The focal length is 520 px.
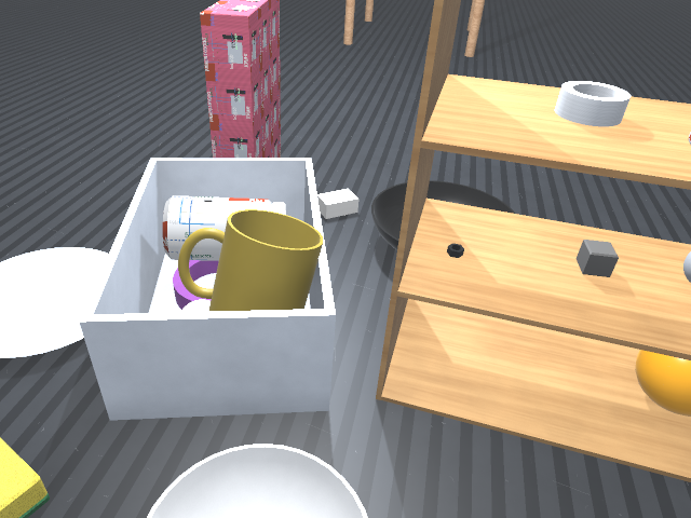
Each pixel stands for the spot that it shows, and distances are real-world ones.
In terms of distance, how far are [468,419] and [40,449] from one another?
0.378 metres

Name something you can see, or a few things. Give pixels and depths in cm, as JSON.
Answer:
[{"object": "block", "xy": [338, 203], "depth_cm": 76.9}, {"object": "mug", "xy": [257, 262], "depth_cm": 44.5}]

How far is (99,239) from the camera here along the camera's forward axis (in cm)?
69.5

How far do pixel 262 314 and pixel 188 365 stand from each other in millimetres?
83

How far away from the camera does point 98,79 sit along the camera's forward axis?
1.245 m

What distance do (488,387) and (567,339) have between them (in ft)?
0.423

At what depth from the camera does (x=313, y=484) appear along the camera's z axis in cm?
39.4

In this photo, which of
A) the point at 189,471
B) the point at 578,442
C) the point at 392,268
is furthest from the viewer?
the point at 392,268

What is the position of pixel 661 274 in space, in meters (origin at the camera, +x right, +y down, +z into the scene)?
(0.278, 0.014, 0.472)

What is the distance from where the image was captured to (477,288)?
0.438 meters

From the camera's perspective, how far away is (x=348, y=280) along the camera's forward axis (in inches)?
25.88

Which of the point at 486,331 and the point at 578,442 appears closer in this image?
the point at 578,442

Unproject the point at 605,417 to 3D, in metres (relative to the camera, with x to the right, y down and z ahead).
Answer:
(0.244, 0.149, 0.502)

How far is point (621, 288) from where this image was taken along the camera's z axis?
0.451m

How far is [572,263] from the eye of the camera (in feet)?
1.564

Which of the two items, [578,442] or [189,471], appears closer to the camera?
[189,471]

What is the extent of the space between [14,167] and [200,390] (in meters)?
0.638

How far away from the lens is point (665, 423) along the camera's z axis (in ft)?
1.645
